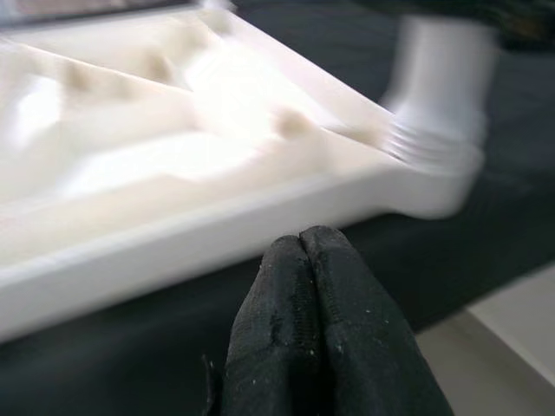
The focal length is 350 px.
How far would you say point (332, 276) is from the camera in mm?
71

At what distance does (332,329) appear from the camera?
0.06 m

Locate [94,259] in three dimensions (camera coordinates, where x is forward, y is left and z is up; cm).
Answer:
(14.4, 7.6, -2.2)

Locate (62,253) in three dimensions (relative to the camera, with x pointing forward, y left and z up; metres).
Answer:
(0.143, 0.088, -0.019)

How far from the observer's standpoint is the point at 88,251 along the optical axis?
5.64 inches

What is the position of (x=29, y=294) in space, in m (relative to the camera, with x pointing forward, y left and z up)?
(0.140, 0.100, -0.035)

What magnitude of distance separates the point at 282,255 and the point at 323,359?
0.03 metres

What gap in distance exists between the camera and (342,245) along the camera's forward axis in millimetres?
81

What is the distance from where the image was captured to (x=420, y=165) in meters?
0.18

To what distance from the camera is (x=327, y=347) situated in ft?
0.20

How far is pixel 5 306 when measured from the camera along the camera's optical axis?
13.7cm

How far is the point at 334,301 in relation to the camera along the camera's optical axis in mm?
67

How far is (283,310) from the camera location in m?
0.06

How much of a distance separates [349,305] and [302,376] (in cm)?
1.6
